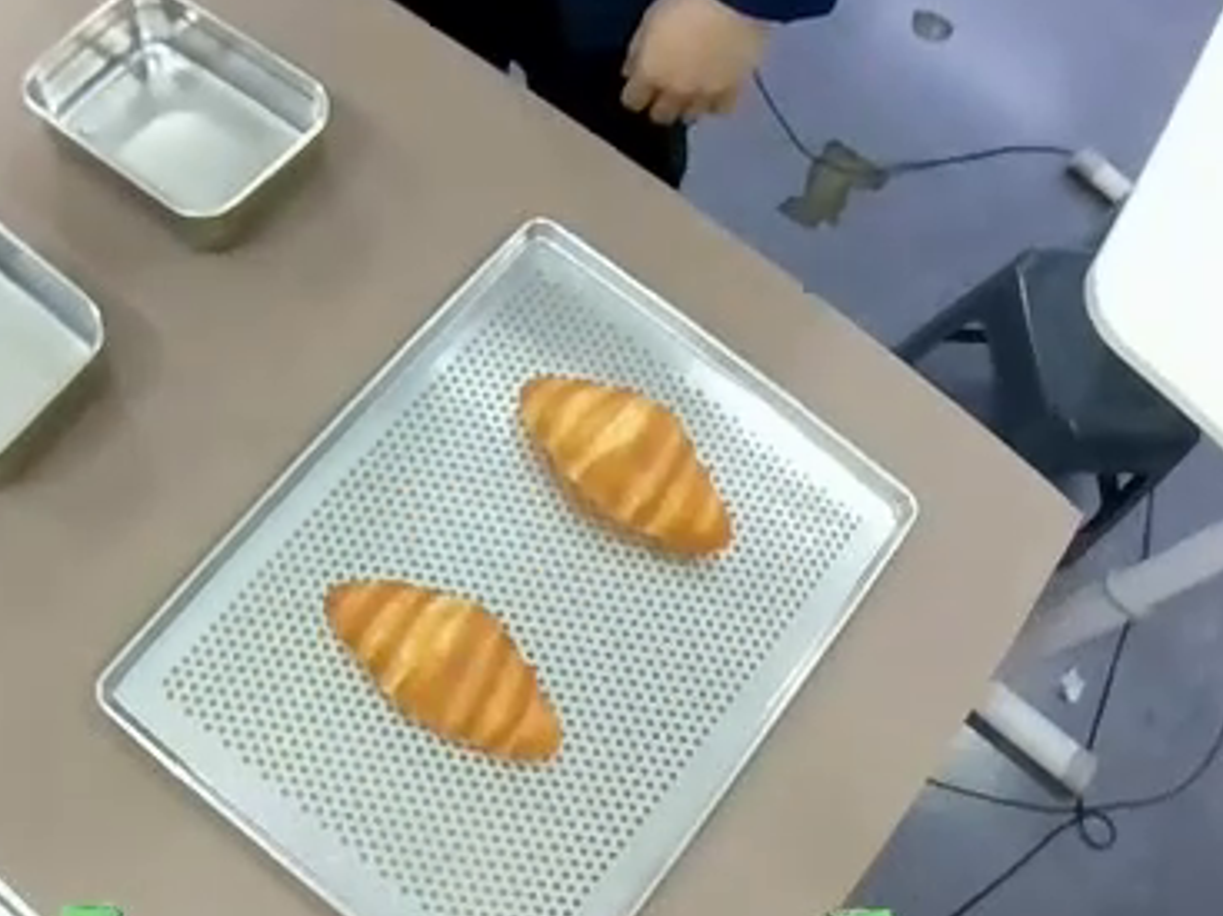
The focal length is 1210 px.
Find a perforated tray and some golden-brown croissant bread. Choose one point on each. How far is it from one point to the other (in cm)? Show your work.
Perforated tray: at (494, 874), depth ~ 64.1 cm
Golden-brown croissant bread: at (451, 667), depth ~ 62.3 cm
Gap across the image ~ 11.6 cm
Depth gap = 64.1 - 62.3 = 1.8 cm
Straight-line distance = sqrt(gap across the image**2 + depth gap**2) = sqrt(11.6**2 + 1.8**2) = 11.7 cm
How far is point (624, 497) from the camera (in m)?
0.67
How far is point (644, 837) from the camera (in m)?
0.65
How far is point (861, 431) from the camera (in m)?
0.73
